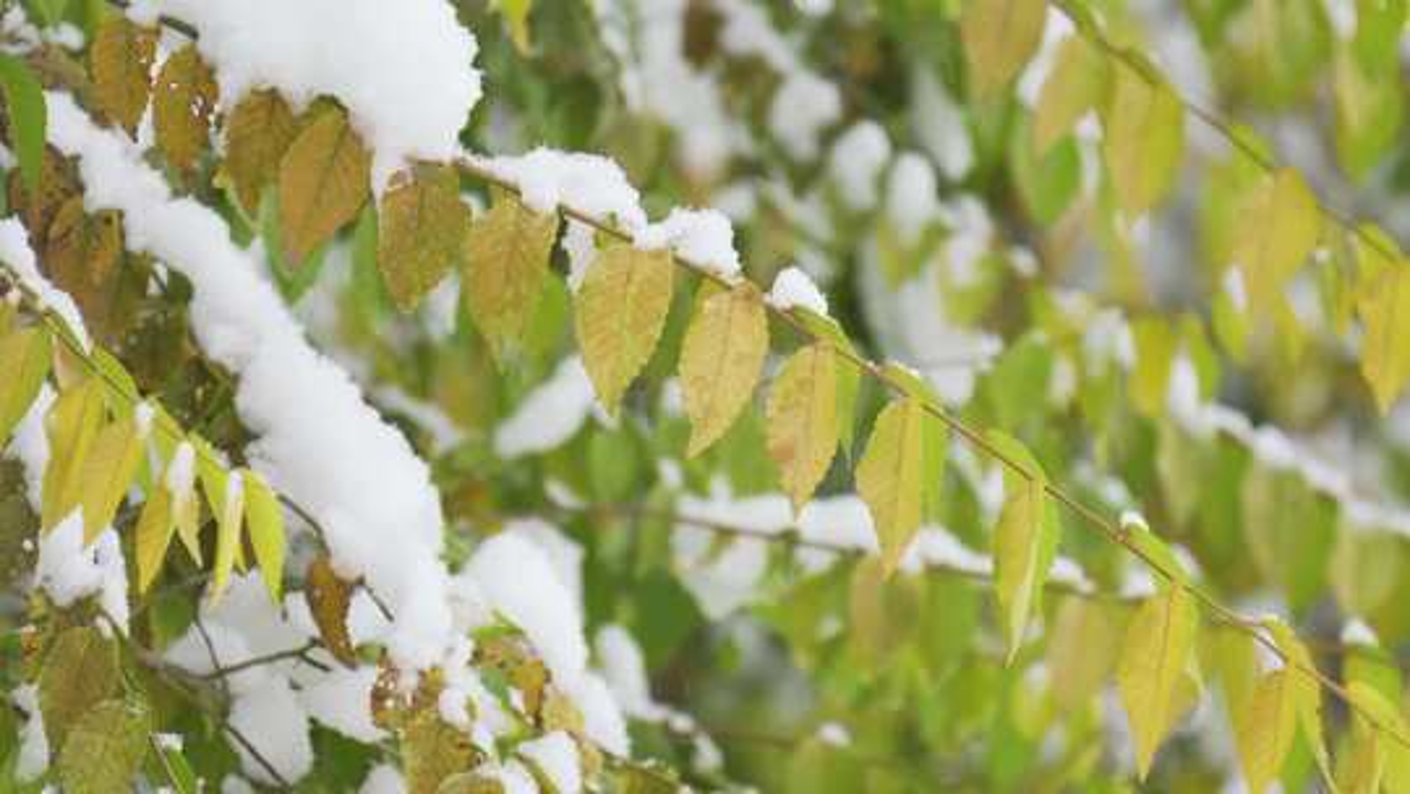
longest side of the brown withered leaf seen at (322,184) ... 4.1 cm
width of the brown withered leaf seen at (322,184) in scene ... 2.3 cm
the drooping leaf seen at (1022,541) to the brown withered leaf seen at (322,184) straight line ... 20.5 cm
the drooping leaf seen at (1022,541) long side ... 5.6 cm
